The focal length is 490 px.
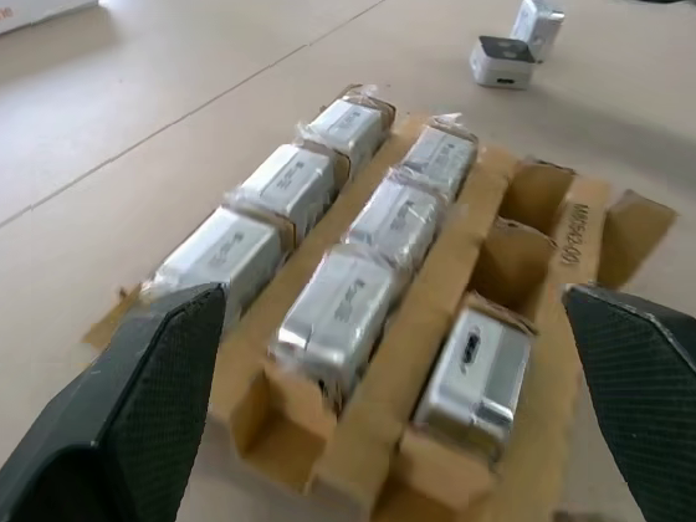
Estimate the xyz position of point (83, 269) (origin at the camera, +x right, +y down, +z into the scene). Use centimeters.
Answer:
(-10.7, 0.3, 19.8)

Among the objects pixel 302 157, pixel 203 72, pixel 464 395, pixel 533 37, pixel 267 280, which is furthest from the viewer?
pixel 533 37

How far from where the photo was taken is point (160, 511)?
0.069m

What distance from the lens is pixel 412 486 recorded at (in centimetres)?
14.9

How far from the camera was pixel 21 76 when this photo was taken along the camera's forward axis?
28.5 cm

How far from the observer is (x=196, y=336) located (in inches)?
3.38

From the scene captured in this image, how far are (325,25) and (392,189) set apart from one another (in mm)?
264

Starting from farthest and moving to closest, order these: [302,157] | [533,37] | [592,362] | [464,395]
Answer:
[533,37]
[302,157]
[464,395]
[592,362]

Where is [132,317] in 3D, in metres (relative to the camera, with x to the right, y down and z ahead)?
(-0.035, 0.009, 0.080)

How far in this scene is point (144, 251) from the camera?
0.209m

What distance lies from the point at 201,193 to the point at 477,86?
8.73 inches

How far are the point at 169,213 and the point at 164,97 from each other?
4.04 inches

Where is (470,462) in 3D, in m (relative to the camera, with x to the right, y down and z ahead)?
(0.032, 0.053, 0.127)

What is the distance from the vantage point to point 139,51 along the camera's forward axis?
1.070ft

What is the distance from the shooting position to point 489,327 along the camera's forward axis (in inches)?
5.96

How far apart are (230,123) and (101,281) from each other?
0.127 m

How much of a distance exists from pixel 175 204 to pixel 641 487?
210mm

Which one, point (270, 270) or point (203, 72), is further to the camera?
point (203, 72)

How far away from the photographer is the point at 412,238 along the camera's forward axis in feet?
0.569

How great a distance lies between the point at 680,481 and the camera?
0.219 feet

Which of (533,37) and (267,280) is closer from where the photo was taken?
(267,280)

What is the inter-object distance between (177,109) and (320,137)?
119 mm
